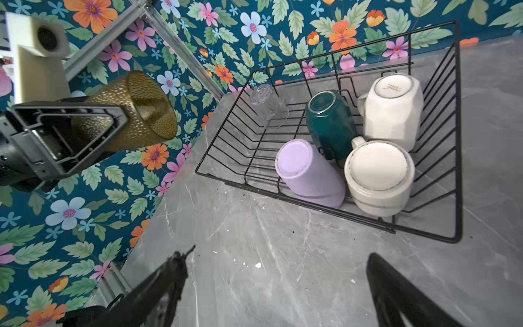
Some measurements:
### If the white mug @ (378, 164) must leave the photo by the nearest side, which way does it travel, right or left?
right

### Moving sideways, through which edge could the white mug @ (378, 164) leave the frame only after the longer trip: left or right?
left

